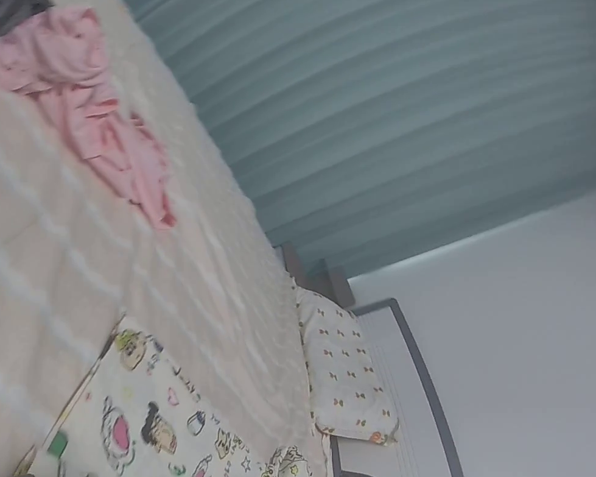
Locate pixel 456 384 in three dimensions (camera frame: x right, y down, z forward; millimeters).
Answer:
(687, 538, 1213)

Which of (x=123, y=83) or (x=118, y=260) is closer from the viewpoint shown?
(x=118, y=260)

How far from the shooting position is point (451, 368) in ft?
4.203

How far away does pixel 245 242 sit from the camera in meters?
0.951

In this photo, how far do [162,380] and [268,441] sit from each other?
13.37 inches

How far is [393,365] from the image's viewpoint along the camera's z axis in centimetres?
134.9

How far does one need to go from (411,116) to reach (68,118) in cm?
151.1

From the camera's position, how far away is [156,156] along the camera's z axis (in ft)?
1.585

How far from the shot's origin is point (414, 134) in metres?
1.569

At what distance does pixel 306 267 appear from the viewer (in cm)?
191.2

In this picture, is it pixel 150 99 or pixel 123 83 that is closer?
pixel 123 83

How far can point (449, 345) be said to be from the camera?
4.537 feet

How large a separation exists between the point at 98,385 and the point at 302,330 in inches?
43.10

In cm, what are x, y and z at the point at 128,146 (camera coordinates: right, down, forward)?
(-22.1, -13.9, 39.9)

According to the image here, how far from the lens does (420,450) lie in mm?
1014

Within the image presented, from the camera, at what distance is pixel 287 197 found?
165.0 cm

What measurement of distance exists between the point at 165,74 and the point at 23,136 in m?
0.800

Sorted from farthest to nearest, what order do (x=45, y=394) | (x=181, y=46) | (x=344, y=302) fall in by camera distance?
(x=344, y=302), (x=181, y=46), (x=45, y=394)

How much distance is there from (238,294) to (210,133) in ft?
3.231

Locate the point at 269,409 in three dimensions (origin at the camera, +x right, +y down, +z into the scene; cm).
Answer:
(-4.1, 34.1, 58.3)

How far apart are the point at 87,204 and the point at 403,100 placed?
1.493 m

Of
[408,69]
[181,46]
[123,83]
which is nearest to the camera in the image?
[123,83]

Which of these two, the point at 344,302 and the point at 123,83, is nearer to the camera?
the point at 123,83
